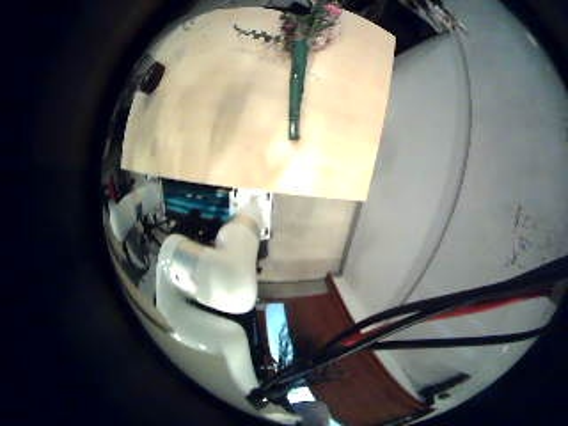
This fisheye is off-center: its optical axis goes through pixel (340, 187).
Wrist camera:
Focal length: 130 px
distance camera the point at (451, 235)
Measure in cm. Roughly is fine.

52 cm

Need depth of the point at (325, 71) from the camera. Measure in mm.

320 mm

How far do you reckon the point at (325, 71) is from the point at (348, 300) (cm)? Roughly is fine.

167 cm

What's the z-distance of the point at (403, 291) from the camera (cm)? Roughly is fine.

68 cm

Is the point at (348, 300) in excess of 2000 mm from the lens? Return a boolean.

false

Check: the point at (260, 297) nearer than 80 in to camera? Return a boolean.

true

